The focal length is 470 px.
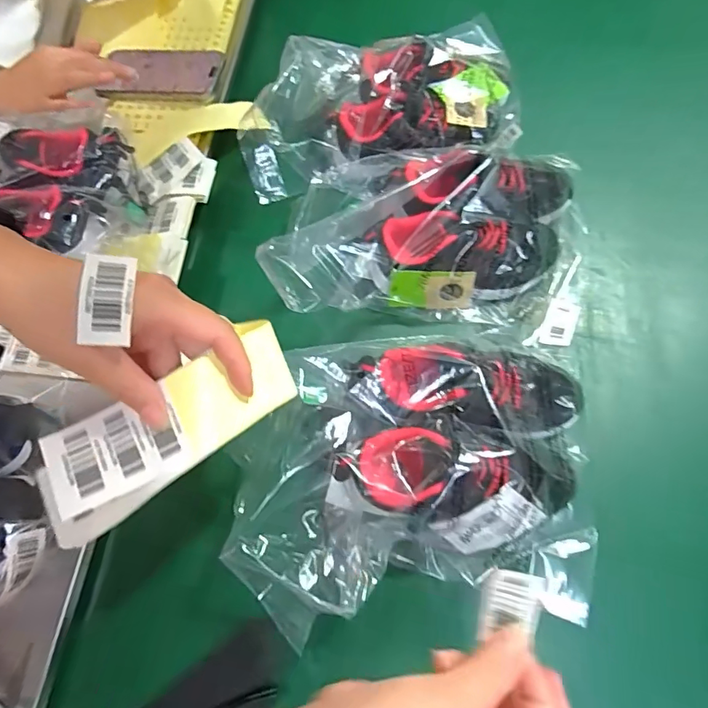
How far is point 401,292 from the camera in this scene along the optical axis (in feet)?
1.514

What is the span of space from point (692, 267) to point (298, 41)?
46.6cm

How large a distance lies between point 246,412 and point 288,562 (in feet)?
0.413

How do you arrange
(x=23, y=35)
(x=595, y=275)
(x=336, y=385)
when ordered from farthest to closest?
(x=23, y=35)
(x=595, y=275)
(x=336, y=385)

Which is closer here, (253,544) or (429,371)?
(253,544)

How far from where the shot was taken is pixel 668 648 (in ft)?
1.579

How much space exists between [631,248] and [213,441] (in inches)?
17.99

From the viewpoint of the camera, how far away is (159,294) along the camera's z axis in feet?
0.831

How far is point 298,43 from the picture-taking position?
497mm

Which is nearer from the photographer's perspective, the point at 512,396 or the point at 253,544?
the point at 253,544

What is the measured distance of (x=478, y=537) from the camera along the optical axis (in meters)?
0.383

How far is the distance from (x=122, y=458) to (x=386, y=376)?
0.199 m

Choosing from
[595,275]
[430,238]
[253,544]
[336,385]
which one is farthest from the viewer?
[595,275]

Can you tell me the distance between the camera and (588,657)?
50.9cm

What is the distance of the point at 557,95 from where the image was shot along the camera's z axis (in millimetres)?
646

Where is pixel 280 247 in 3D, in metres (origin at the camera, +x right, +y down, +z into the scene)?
(-0.063, -0.092, 0.397)

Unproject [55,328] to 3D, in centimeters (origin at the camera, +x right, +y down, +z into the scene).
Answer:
(-15.0, -1.3, 23.0)

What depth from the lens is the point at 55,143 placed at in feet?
1.448

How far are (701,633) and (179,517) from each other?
0.497 metres

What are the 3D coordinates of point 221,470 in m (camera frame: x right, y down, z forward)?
(-0.121, 0.105, 0.432)

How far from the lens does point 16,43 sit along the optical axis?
0.546 meters

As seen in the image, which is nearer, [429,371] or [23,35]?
[429,371]

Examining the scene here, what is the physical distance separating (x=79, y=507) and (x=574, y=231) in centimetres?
50.4
